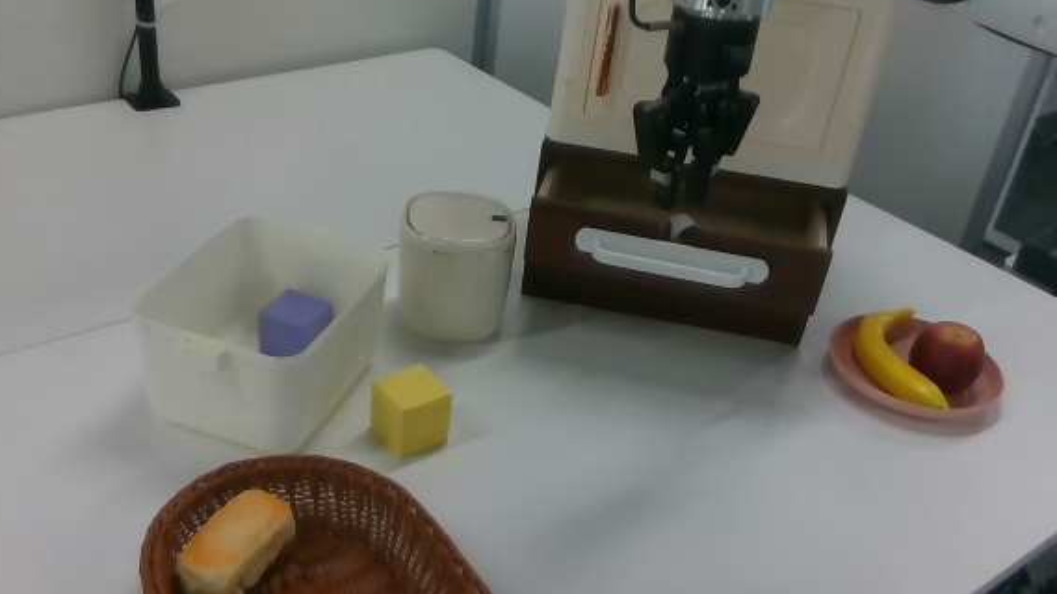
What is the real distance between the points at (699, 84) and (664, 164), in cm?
7.4
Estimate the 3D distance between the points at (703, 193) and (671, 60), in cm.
13.9
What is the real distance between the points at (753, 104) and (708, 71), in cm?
9.6
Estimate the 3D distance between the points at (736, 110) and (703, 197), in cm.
8.4
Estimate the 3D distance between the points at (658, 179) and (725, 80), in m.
0.11
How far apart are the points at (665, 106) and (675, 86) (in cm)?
1.9
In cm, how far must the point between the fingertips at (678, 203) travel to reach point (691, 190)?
2.2
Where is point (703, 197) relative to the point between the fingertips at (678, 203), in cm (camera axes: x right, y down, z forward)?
2.2, -0.5, 0.1
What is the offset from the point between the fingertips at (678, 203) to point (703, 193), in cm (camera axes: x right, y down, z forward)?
2.2, -0.9, 0.0
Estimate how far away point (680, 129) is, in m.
0.99
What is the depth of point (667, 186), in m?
1.02
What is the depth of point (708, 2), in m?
0.92
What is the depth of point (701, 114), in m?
0.98
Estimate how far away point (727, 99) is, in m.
0.99
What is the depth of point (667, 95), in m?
0.97
